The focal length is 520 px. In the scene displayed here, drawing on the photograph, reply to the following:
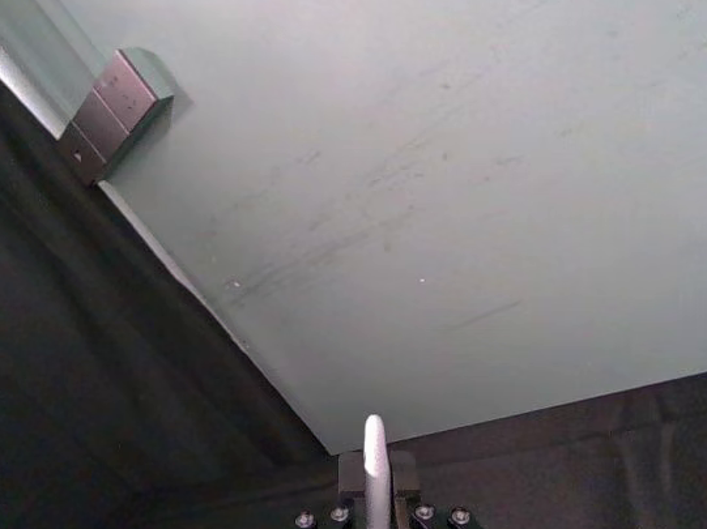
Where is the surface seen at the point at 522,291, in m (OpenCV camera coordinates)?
(0.232, 0.038, 0.713)

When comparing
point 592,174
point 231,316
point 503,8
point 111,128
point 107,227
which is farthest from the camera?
point 231,316

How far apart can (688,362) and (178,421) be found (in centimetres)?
81.8

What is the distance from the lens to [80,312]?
0.87 metres

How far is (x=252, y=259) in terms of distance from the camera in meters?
0.88

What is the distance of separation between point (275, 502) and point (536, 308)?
1.399 ft

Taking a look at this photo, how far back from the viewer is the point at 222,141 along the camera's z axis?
782mm

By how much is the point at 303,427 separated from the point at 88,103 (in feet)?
2.26

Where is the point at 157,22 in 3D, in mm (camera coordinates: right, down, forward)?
(-278, -343, 726)

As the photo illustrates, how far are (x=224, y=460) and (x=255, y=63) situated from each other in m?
0.71

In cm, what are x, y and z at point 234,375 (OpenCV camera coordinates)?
(-22.3, 20.8, 95.4)

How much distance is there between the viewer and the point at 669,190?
0.58 meters

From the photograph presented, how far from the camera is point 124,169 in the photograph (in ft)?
2.92

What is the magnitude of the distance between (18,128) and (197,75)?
36.5 cm

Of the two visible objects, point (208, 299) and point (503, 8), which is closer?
point (503, 8)

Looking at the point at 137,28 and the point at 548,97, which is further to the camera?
the point at 137,28

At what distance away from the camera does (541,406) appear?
0.79m

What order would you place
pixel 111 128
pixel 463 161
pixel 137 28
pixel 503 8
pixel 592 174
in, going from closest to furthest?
pixel 503 8 → pixel 592 174 → pixel 463 161 → pixel 137 28 → pixel 111 128

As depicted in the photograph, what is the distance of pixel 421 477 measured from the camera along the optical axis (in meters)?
0.43

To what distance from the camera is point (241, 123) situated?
75.4 cm

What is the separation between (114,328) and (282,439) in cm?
37.5

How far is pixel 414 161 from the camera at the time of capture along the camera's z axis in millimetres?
681

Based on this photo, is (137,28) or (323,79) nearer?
(323,79)
